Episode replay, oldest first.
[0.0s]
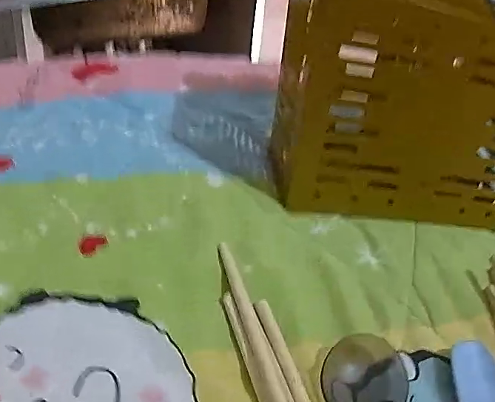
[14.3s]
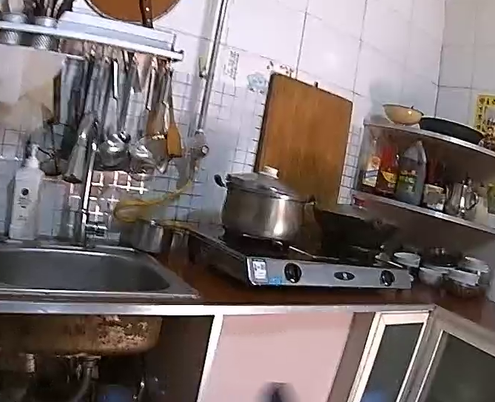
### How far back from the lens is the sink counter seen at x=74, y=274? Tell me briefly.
Approximately 1029 mm.

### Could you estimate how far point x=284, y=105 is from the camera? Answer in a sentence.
It's roughly 1735 mm from the lens.

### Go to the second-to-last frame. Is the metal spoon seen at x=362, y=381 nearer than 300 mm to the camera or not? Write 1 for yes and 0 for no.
1

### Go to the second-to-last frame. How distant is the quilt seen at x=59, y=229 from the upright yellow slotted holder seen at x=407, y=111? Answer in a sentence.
I'd say 189 mm.

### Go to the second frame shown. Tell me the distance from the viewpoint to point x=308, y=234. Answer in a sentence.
Its depth is about 1629 mm.

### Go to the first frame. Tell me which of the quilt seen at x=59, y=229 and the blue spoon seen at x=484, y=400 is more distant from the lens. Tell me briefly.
the quilt

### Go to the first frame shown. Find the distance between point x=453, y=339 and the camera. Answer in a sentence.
It's 194 mm away.

